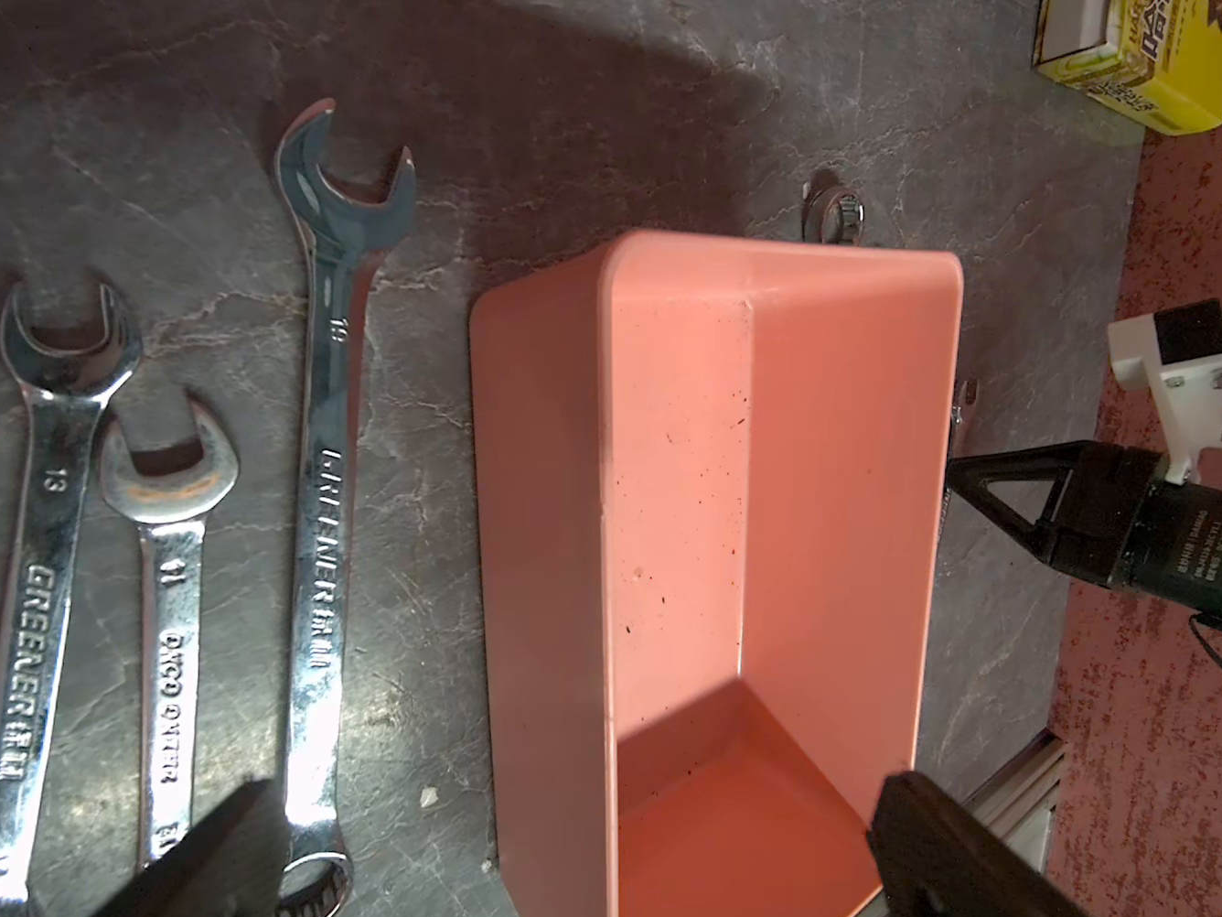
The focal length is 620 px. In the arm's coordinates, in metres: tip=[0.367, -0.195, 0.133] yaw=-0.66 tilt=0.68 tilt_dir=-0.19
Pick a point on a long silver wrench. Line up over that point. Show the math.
Long silver wrench: pixel (353, 230)
Spot straight below the gripper: (355, 569)
Error right in the picture ≈ 0.005 m
Error up in the picture ≈ 0.095 m
Picture right, in the arm's axes = (cos(yaw), sin(yaw)) = (cos(-0.66), sin(-0.66)) = (0.790, -0.613)
Picture up, in the arm's axes = (-sin(yaw), cos(yaw)) = (0.613, 0.790)
Move = error right × picture right + error up × picture up = 0.005 × (0.790, -0.613) + 0.095 × (0.613, 0.790) = (0.062, 0.072) m
New position = tip + move = (0.367, -0.195) + (0.062, 0.072) = (0.429, -0.123) m
Length of the move = √(0.062² + 0.072²) = 0.095 m
Lined up already (within 0.02 m)? 0.095 ≥ 0.02, so no
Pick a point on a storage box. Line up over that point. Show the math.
Storage box: pixel (712, 386)
Spot straight below the gripper: (355, 569)
Error right in the picture ≈ 0.151 m
Error up in the picture ≈ 0.047 m
Picture right, in the arm's axes = (cos(yaw), sin(yaw)) = (cos(-0.66), sin(-0.66)) = (0.790, -0.613)
Picture up, in the arm's axes = (-sin(yaw), cos(yaw)) = (0.613, 0.790)
Move = error right × picture right + error up × picture up = 0.151 × (0.790, -0.613) + 0.047 × (0.613, 0.790) = (0.148, -0.055) m
New position = tip + move = (0.367, -0.195) + (0.148, -0.055) = (0.515, -0.250) m
Length of the move = √(0.148² + (-0.055)²) = 0.158 m
Lined up already (within 0.02 m)? 0.158 ≥ 0.02, so no
